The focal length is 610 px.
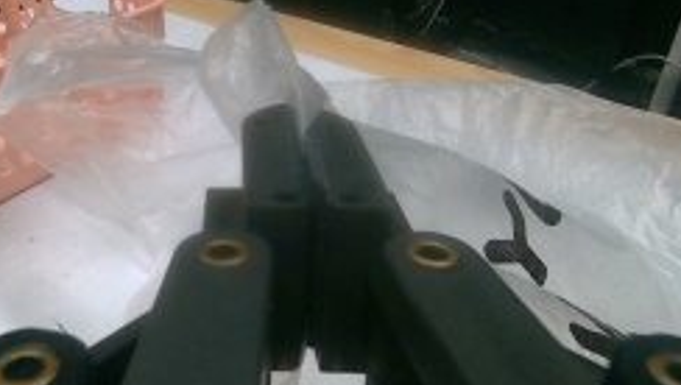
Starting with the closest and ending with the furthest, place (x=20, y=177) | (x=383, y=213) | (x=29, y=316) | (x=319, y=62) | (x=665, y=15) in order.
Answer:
(x=383, y=213), (x=29, y=316), (x=20, y=177), (x=319, y=62), (x=665, y=15)

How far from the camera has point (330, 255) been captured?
0.080 meters

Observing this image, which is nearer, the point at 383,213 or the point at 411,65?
the point at 383,213

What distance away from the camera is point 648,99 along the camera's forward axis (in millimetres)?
1630

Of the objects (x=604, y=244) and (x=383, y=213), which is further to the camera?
(x=604, y=244)

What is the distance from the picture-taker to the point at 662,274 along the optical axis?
28.9 cm

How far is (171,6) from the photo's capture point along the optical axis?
598 mm

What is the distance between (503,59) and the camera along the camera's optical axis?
1.818 m

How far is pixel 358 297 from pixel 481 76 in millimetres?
426

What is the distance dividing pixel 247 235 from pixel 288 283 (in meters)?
0.011

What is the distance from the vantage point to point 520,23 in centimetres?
184.1

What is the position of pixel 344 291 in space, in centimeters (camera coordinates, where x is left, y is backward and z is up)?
(0.0, -8.1, -1.3)

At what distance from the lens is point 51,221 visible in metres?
0.304

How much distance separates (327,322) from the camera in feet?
0.268

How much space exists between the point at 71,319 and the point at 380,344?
0.219 metres

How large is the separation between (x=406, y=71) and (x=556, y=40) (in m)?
1.436

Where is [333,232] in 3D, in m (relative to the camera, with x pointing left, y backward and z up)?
(0.001, -0.079, -0.005)

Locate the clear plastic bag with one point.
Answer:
(255, 57)
